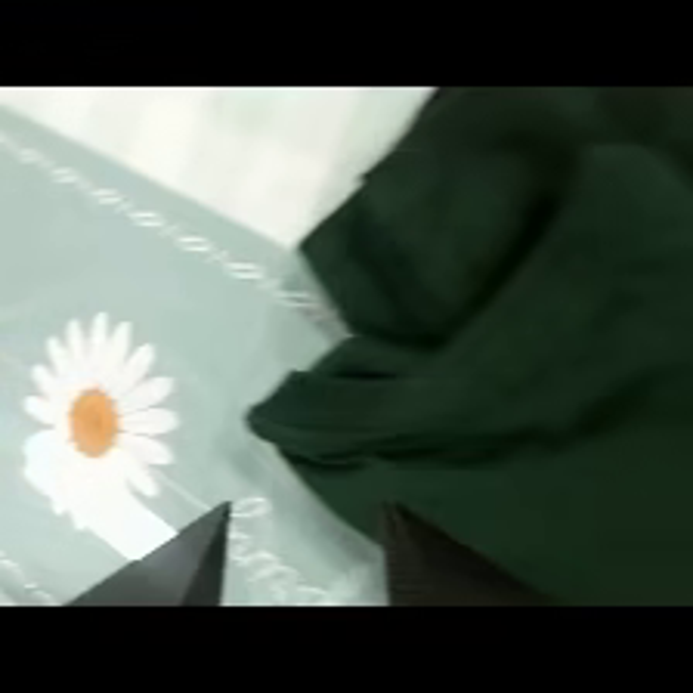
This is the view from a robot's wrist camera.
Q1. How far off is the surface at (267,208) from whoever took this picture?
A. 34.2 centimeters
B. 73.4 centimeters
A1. A

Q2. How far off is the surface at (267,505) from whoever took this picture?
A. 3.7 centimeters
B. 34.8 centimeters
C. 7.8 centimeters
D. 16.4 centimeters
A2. B

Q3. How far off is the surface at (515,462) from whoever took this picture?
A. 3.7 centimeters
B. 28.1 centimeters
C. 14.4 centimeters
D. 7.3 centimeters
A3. B

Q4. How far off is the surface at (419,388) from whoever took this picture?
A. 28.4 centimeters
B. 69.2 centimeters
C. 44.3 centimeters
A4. A

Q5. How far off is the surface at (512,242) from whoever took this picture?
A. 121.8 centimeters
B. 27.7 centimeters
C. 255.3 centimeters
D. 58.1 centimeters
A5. B

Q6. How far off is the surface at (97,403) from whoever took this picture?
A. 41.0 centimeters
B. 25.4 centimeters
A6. A

